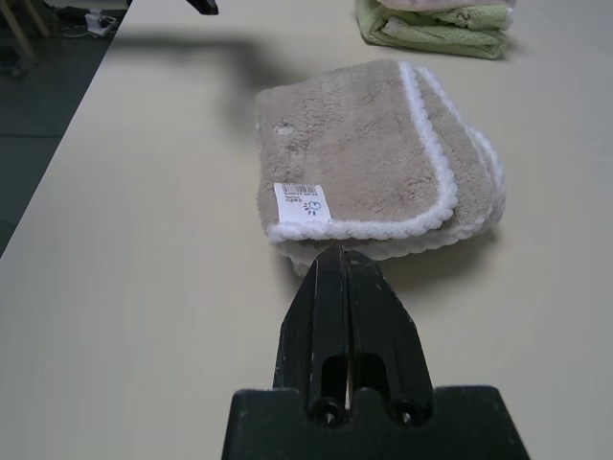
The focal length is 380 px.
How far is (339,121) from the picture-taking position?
0.782ft

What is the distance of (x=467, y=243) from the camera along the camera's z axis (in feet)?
0.78

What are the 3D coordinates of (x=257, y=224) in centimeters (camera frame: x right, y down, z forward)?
(-2.7, -0.4, 23.3)

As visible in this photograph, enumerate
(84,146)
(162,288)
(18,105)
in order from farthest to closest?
(18,105)
(84,146)
(162,288)

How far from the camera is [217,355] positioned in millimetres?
176

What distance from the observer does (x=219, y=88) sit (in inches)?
13.30

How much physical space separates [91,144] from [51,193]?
0.174 feet

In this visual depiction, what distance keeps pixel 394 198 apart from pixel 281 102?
0.11 meters

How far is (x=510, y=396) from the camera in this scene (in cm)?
17.5

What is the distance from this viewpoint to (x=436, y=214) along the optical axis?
0.18 meters

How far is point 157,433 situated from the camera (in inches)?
5.99

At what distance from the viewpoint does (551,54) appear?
1.540 feet

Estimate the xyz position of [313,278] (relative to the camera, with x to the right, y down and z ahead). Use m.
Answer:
(0.003, 0.013, 0.106)

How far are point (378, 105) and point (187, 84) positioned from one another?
0.19 metres

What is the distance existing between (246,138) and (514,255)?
20.3cm

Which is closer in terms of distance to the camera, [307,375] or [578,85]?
[307,375]

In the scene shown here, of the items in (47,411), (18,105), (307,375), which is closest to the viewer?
(307,375)

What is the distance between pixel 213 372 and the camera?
171 millimetres

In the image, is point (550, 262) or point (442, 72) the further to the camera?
point (442, 72)

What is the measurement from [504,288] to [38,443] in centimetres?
23.5

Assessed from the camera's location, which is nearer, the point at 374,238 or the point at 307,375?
the point at 307,375

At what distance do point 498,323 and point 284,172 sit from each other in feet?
0.46

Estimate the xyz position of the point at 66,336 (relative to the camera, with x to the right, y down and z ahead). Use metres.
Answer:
(-0.110, 0.049, 0.175)
